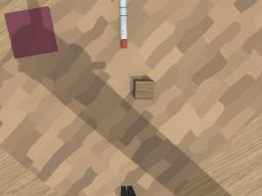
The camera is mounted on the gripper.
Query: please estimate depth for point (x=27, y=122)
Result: 16.6 in
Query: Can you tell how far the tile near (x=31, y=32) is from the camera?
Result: 15.5 in
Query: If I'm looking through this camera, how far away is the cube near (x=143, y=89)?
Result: 15.9 in
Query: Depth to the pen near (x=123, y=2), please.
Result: 15.5 in
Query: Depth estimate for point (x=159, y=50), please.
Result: 16.7 in
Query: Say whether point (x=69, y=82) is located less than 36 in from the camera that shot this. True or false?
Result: true
